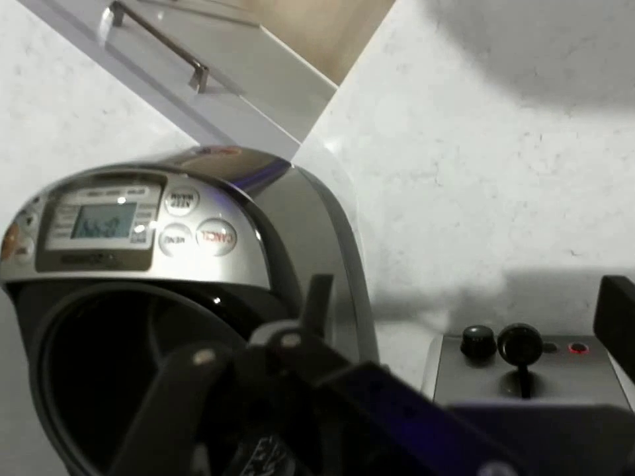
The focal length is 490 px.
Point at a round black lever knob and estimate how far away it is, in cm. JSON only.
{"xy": [477, 336], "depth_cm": 38.8}
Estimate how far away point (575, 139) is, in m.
0.382
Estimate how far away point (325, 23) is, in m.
1.270
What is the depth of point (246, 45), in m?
0.982
